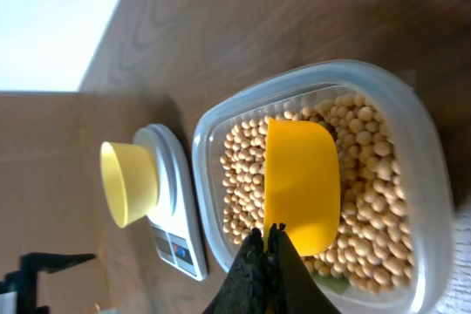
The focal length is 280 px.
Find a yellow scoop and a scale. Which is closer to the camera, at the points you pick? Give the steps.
Yellow scoop: at (302, 177), depth ≈ 11.9 cm
Scale: at (172, 217), depth ≈ 39.5 cm
Depths: 11.9 < 39.5
Closer to the camera: yellow scoop
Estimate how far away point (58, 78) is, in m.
0.88
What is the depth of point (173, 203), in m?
0.37
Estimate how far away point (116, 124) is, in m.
0.65
